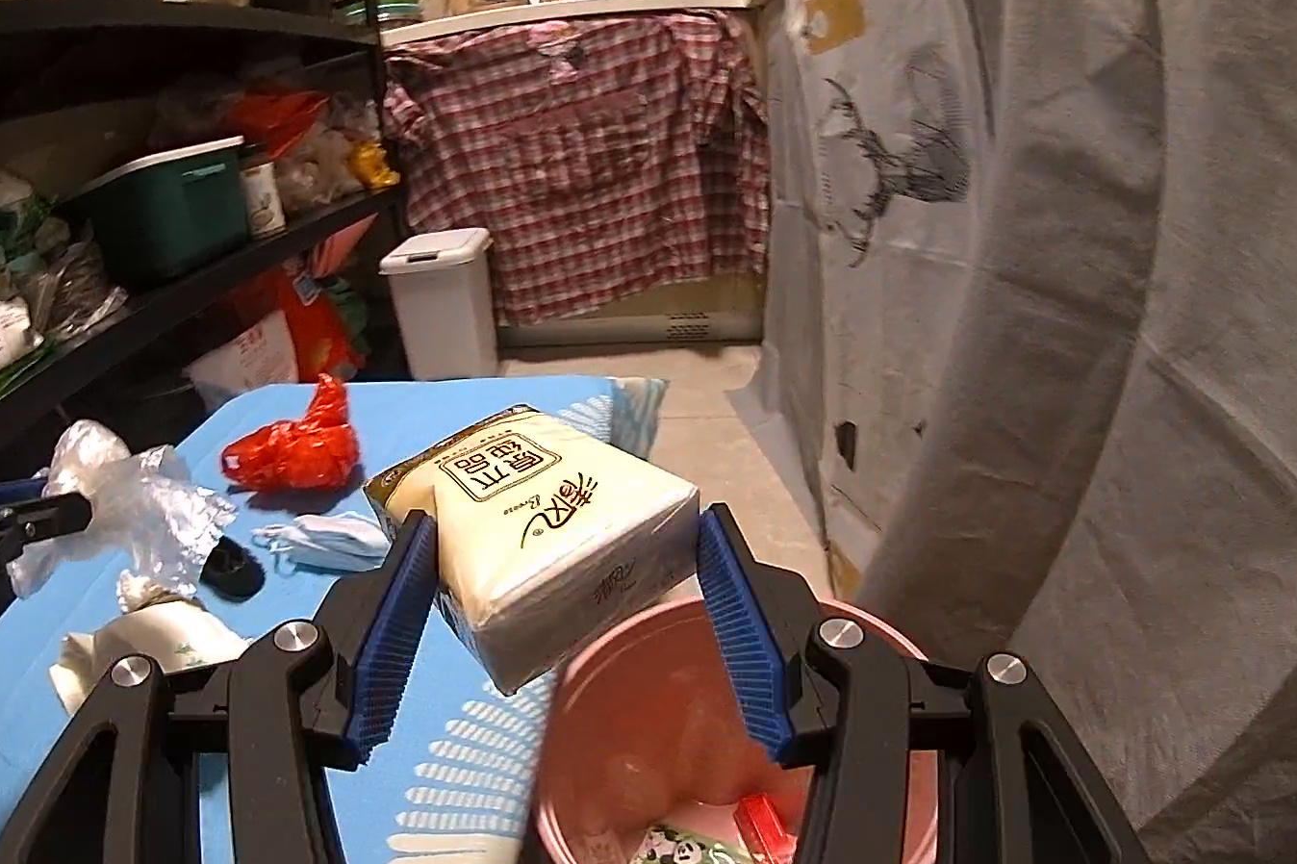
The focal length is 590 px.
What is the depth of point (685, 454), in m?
1.022
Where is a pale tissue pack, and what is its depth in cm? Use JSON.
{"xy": [558, 531], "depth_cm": 11.0}
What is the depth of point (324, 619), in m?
0.082
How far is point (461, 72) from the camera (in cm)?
114.0
